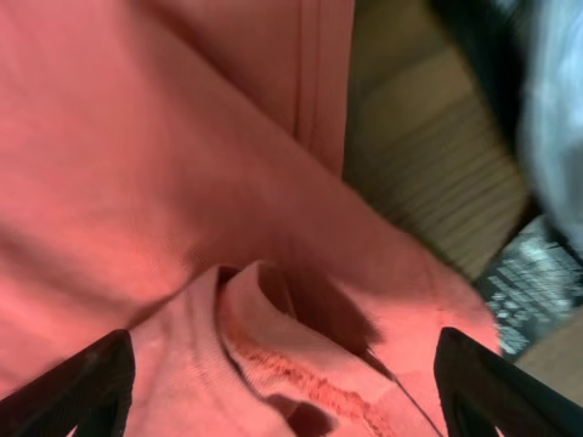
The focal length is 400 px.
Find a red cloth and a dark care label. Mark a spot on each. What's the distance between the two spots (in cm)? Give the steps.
Red cloth: pixel (122, 125), depth ≈ 13.7 cm
Dark care label: pixel (537, 281), depth ≈ 13.0 cm
Offset across the image ≈ 15.1 cm
Depth offset = 13.7 − 13.0 = 0.7 cm
Total distance = √(offset across the image² + depth offset²) = √(15.1² + 0.7²) = 15.1 cm
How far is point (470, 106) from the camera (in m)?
0.129
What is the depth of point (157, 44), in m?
0.132
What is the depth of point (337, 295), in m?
0.130
